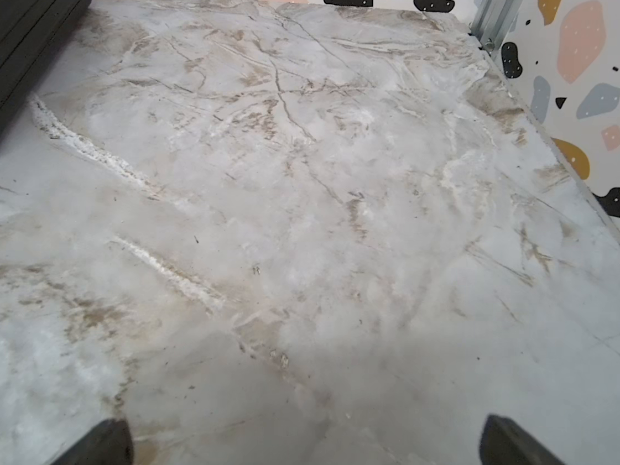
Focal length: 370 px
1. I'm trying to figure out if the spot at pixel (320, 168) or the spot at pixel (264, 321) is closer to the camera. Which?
the spot at pixel (264, 321)
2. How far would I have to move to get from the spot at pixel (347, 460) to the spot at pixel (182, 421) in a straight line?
0.067 m
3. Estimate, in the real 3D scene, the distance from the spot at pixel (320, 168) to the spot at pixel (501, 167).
0.131 m
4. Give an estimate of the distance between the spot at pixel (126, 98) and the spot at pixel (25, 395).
0.187 m
